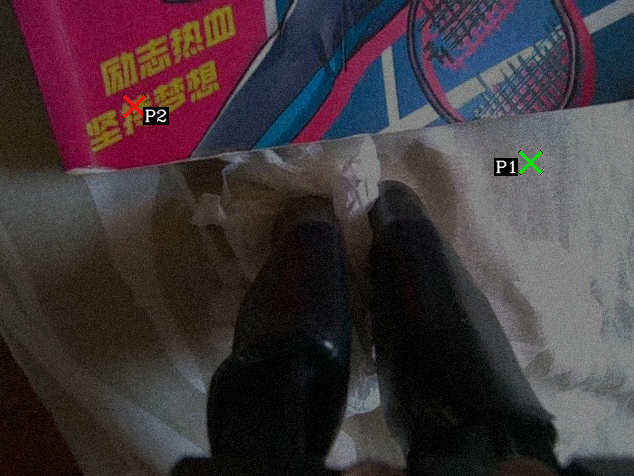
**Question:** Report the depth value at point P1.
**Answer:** 11.4 cm.

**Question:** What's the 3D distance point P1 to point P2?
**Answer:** 10.5 cm.

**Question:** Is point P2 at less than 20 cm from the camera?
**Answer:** Yes.

